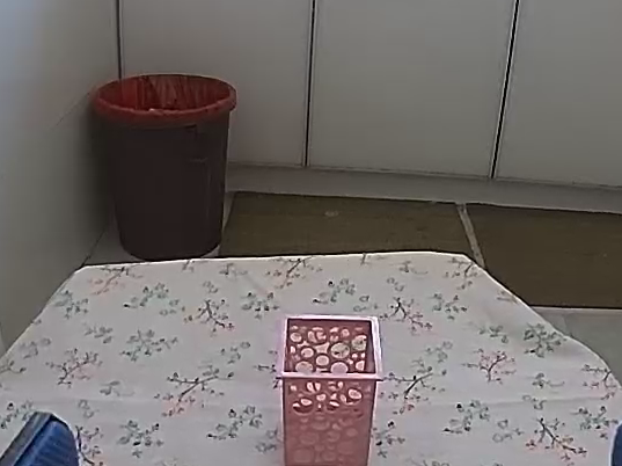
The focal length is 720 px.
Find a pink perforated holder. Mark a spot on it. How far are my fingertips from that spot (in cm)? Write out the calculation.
Where the fingertips would meet: pixel (348, 416), depth ≈ 13.1 cm
Pink perforated holder: pixel (330, 391), depth ≈ 51.3 cm
Forward = object depth - fingertip depth = 51.3 - 13.1 = 38.2 cm
Right of the fingertips ≈ -1.3 cm
Down from the fingertips ≈ 8.2 cm
Distance = √(forward² + right² + down²) = √(38.2² + (-1.3)² + 8.2²) = 39.1 cm
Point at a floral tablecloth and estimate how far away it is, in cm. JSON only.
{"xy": [139, 387], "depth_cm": 61.8}
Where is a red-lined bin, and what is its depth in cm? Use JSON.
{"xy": [163, 165], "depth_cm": 120.7}
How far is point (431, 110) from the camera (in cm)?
146.2
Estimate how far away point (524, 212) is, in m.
1.572
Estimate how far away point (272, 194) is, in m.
1.563
